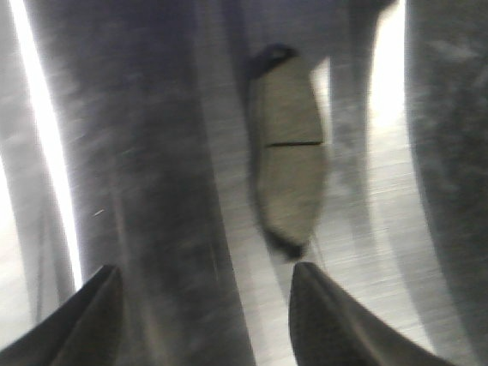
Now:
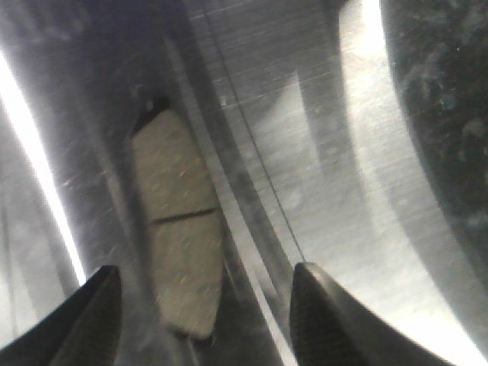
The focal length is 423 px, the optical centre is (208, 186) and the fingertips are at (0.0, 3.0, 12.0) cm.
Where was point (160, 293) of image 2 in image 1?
[270, 202]
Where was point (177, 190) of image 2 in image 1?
[294, 121]
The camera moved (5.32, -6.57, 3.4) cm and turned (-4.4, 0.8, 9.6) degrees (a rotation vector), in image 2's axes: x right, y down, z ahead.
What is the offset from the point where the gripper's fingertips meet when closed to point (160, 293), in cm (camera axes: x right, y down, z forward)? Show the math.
In image 1: (270, 202)
Lens distortion: small
Corrected for the turn = (270, 202) rotated by (4.4, -0.8, -9.6) degrees = (263, 160)
Disparity in y = 160 − 293 = -133 px
Pixels from centre = 160 − 186 = -26 px
Depth = (focal length × move down − pixels from centre × move ahead) / disparity = (423 × (-6.57) − (-26) × 3.4) / (-133) = (-2779.11 − (-88.4)) / (-133) = -2690.71 / (-133) = 20.2 cm
Right of the camera = (x − centre x) × depth / focal length = (160 − 208) × 20.2 / 423 = -2.3 cm
Down from the camera = (y − centre y) × depth / focal length = (293 − 186) × 20.2 / 423 = 5.1 cm
From the fingertips = (right, down, depth) − fingertips = (-2.3, 5.1, 20.2) − (0.0, 3.0, 12.0) = (-2.3, 2.1, 8.2) cm
Would closing now pinch that exact spot? no
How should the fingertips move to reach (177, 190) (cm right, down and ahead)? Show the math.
In image 1: (294, 121)
Lens distortion: small
Corrected for the turn = (294, 121) rotated by (4.4, -0.8, -9.6) degrees = (274, 74)
Disparity in y = 74 − 190 = -116 px
Pixels from centre = 74 − 186 = -112 px
Depth = (focal length × move down − pixels from centre × move ahead) / disparity = (423 × (-6.57) − (-112) × 3.4) / (-116) = (-2779.11 − (-380.8)) / (-116) = -2398.31 / (-116) = 20.7 cm
Right of the camera = (x − centre x) × depth / focal length = (177 − 208) × 20.7 / 423 = -1.5 cm
Down from the camera = (y − centre y) × depth / focal length = (190 − 186) × 20.7 / 423 = 0.2 cm
From the fingertips = (right, down, depth) − fingertips = (-1.5, 0.2, 20.7) − (0.0, 3.0, 12.0) = (-1.5, -2.8, 8.7) cm
Would closing now pinch that exact spot? no
